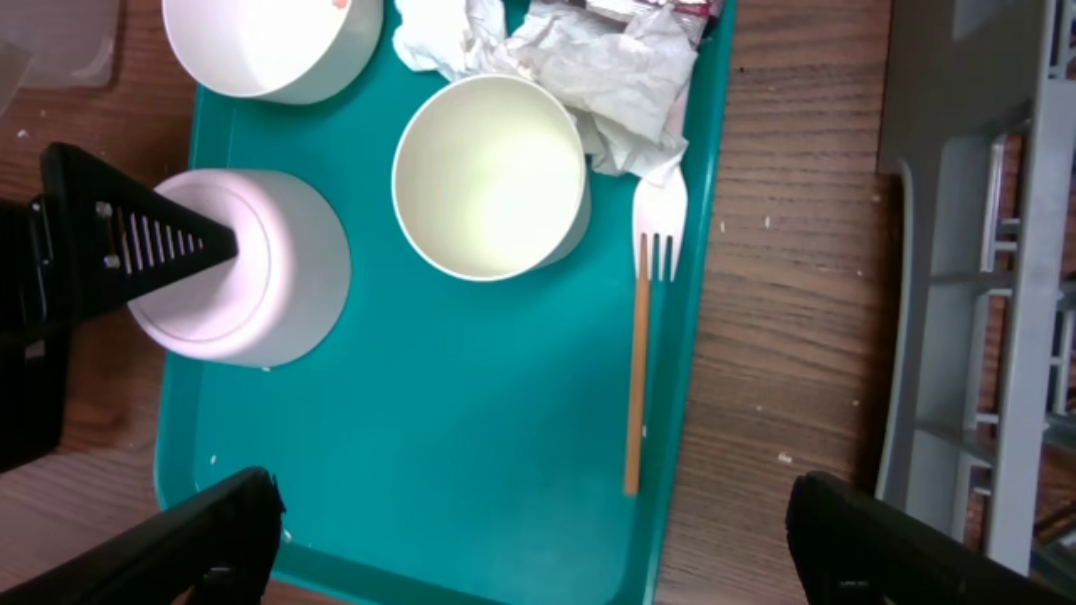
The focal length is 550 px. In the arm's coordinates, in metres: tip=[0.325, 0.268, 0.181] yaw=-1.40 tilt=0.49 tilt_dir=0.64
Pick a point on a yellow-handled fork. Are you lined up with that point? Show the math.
Yellow-handled fork: pixel (638, 387)
Spot straight below the gripper: (619, 371)
Error right in the image ≈ 0.009 m
Error up in the image ≈ -0.008 m
Image right, in the arm's axes = (cos(yaw), sin(yaw)) = (cos(-1.40), sin(-1.40)) = (0.170, -0.985)
Image up, in the arm's axes = (-sin(yaw), cos(yaw)) = (0.985, 0.170)
Move = error right × image right + error up × image up = 0.009 × (0.170, -0.985) + (-0.008) × (0.985, 0.170) = (-0.006, -0.010) m
Goal = tip + move = (0.325, 0.268) + (-0.006, -0.010) = (0.319, 0.258) m
Length of the move = √((-0.006)² + (-0.010)²) = 0.012 m
Lined up (within 0.02 m)? 0.012 < 0.02, so yes
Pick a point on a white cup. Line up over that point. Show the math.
White cup: pixel (490, 177)
Spot straight below the gripper: (619, 371)
Error right in the image ≈ -0.061 m
Error up in the image ≈ 0.094 m
Image right, in the arm's axes = (cos(yaw), sin(yaw)) = (cos(-1.40), sin(-1.40)) = (0.170, -0.985)
Image up, in the arm's axes = (-sin(yaw), cos(yaw)) = (0.985, 0.170)
Move = error right × image right + error up × image up = -0.061 × (0.170, -0.985) + 0.094 × (0.985, 0.170) = (0.082, 0.076) m
Goal = tip + move = (0.325, 0.268) + (0.082, 0.076) = (0.407, 0.344) m
Length of the move = √(0.082² + 0.076²) = 0.112 m
Lined up to begin with (within 0.02 m)? 0.112 ≥ 0.02, so no
